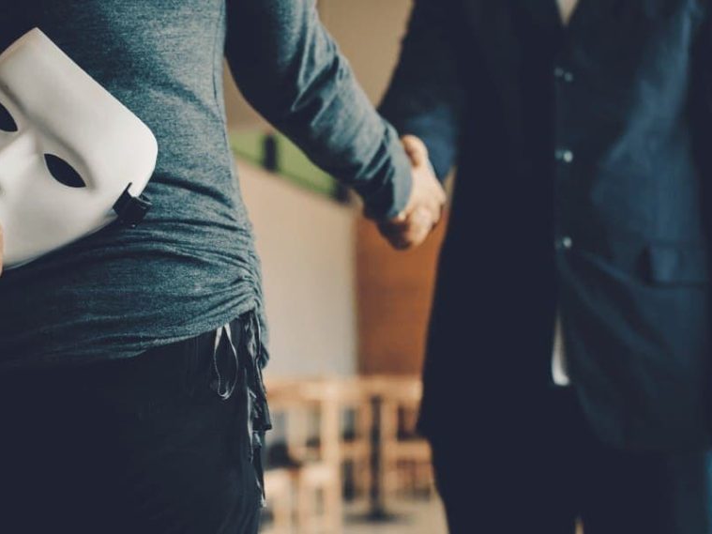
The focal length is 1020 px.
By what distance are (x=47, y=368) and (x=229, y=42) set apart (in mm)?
362

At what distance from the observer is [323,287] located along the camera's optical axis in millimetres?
8871

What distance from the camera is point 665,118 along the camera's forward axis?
1446mm

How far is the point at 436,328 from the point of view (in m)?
1.53

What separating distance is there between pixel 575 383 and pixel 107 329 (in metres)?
0.81

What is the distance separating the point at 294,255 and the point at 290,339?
2.35 feet

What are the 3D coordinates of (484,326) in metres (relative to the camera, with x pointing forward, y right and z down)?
(1.48, 0.19, 0.09)

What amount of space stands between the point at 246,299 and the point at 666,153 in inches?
31.9

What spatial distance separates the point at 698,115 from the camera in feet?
4.81

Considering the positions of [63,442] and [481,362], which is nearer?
[63,442]

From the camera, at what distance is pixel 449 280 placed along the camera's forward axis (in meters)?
1.51

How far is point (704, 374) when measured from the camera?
144 centimetres

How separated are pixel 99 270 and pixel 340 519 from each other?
6.43 m

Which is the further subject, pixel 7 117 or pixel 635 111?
pixel 635 111

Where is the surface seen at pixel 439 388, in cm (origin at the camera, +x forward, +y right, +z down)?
(149, 12, 18)

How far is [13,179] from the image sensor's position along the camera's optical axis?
0.74 m

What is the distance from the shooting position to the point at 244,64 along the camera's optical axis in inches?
37.7

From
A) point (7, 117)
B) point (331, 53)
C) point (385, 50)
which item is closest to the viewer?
point (7, 117)

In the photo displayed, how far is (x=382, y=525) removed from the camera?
21.4ft

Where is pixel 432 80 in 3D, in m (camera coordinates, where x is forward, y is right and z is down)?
(1.58, 0.12, -0.29)

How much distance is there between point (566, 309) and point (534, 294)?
0.05m

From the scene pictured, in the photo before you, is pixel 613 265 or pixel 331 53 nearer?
pixel 331 53

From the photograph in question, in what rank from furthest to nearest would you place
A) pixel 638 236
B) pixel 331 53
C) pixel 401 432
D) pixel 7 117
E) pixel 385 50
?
1. pixel 401 432
2. pixel 385 50
3. pixel 638 236
4. pixel 331 53
5. pixel 7 117
